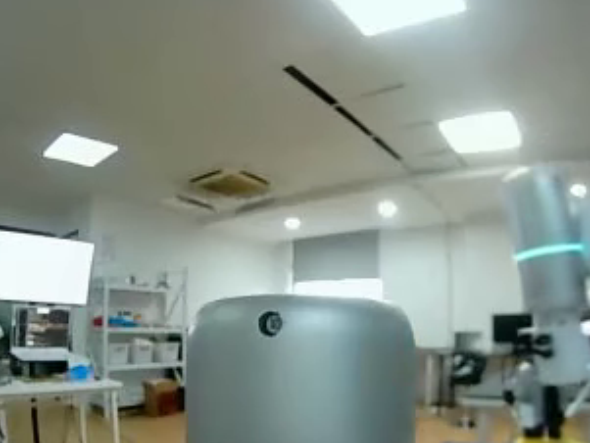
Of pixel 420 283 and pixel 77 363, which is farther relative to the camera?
pixel 420 283

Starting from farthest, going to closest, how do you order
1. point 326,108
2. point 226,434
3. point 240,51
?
point 326,108
point 240,51
point 226,434

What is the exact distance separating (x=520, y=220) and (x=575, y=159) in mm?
3829

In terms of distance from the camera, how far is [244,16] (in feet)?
6.99

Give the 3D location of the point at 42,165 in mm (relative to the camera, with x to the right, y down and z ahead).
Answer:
(-2557, -693, 3679)

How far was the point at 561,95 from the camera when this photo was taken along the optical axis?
8.225 feet

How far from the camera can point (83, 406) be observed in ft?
6.31

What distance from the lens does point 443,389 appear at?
13.883ft

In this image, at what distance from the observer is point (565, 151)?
3.30 m

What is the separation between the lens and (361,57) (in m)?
2.50

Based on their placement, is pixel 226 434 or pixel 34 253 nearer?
pixel 226 434

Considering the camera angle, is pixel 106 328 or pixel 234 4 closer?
pixel 234 4

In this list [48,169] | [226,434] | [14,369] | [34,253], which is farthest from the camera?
[48,169]

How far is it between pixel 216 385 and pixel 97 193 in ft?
16.59

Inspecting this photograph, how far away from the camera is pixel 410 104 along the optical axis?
9.838 ft

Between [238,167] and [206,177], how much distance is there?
1.344ft

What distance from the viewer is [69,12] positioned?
1.87 m

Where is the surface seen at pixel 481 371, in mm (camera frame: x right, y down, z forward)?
(2025, 1552, 3951)

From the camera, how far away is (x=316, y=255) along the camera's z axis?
19.512 ft

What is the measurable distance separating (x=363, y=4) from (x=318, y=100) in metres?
1.15

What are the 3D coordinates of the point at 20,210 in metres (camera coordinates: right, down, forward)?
(-3.655, -0.331, 4.718)

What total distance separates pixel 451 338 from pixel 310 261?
2309mm

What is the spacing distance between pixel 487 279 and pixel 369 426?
4.98 meters
